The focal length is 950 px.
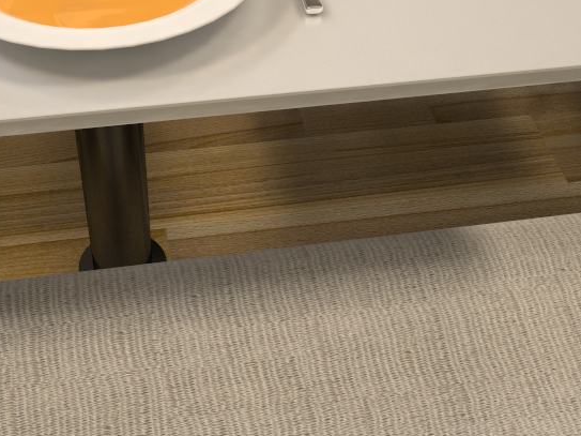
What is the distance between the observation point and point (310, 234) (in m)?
1.69

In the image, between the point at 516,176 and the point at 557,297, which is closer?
the point at 557,297

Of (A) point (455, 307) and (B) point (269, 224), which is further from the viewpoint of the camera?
(B) point (269, 224)

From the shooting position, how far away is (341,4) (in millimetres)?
862

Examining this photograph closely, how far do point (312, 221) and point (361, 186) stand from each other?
130 mm

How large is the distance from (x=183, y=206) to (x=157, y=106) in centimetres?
97

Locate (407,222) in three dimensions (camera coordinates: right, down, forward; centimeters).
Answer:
(21, 1, 173)

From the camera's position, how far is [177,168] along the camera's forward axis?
1784 millimetres

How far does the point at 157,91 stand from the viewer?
76 centimetres

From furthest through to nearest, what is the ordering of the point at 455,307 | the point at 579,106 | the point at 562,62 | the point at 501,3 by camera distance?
the point at 579,106 → the point at 455,307 → the point at 501,3 → the point at 562,62

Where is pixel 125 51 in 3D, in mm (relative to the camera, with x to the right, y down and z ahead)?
(-139, -140, 796)

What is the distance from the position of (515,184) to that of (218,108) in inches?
44.7

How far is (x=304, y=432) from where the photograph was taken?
88cm

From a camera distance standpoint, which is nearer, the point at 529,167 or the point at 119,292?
the point at 119,292

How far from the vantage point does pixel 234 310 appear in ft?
3.05

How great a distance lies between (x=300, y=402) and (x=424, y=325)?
0.15 m

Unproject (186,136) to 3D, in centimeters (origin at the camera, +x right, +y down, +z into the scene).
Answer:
(-20, -16, 185)

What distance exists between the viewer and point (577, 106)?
6.50 ft

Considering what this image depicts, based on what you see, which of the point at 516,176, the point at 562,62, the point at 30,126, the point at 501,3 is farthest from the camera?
the point at 516,176

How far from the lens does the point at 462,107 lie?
1.96m

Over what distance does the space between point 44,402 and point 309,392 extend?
0.25m

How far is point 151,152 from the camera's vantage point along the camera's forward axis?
1.81 m

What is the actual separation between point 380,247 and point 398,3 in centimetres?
26
